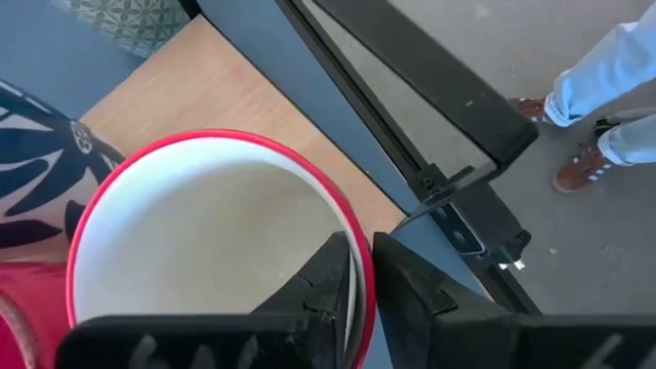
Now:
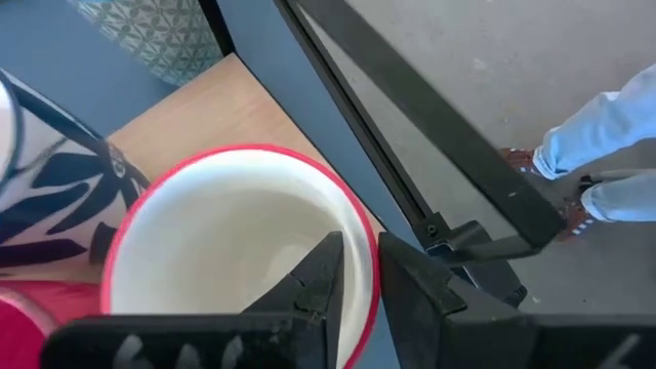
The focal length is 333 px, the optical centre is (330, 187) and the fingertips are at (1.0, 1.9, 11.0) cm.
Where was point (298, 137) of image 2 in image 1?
[276, 96]
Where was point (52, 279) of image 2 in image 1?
[25, 260]
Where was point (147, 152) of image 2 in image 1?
[121, 128]
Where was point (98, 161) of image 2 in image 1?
[56, 137]
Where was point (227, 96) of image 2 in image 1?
[197, 62]
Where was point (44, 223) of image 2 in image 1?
[1, 205]
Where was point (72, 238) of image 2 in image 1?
[39, 218]
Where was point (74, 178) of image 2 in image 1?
[27, 156]
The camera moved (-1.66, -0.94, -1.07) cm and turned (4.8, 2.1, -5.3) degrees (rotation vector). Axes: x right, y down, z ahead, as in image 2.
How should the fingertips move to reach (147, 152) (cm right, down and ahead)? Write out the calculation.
Match in image 1: (121, 128)
Lens distortion: small
Without the rotation = (121, 128) rotated by (-4.8, -2.1, 5.3) degrees = (112, 136)
Shift in x = 112 - 147 = -35 px
Pixels from centre = 112 - 330 = -218 px
Depth = (focal length * move right - pixels from centre * move ahead) / shift = (333 * (-1.66) - (-218) * (-1.07)) / (-35) = (-552.78 - 233.26) / (-35) = -786.04 / (-35) = 22.5 cm
Right of the camera = (x - centre x) * depth / focal length = (147 - 330) * 22.5 / 333 = -12.4 cm
Down from the camera = (y - centre y) * depth / focal length = (152 - 187) * 22.5 / 333 = -2.4 cm
Offset = (right, down, depth) - fingertips = (-12.4, -2.4, 22.5) - (1.0, 1.9, 11.0) = (-13.4, -4.3, 11.5) cm
Between the fingers? no
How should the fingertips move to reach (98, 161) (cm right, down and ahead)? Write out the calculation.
Match in image 1: (56, 137)
Lens distortion: small
Without the rotation = (56, 137) rotated by (-4.8, -2.1, 5.3) degrees = (43, 138)
Shift in x = 43 - 98 = -55 px
Pixels from centre = 43 - 330 = -287 px
Depth = (focal length * move right - pixels from centre * move ahead) / shift = (333 * (-1.66) - (-287) * (-1.07)) / (-55) = (-552.78 - 307.09) / (-55) = -859.87 / (-55) = 15.6 cm
Right of the camera = (x - centre x) * depth / focal length = (98 - 330) * 15.6 / 333 = -10.9 cm
Down from the camera = (y - centre y) * depth / focal length = (161 - 187) * 15.6 / 333 = -1.2 cm
Offset = (right, down, depth) - fingertips = (-10.9, -1.2, 15.6) - (1.0, 1.9, 11.0) = (-11.9, -3.1, 4.6) cm
Between the fingers? no
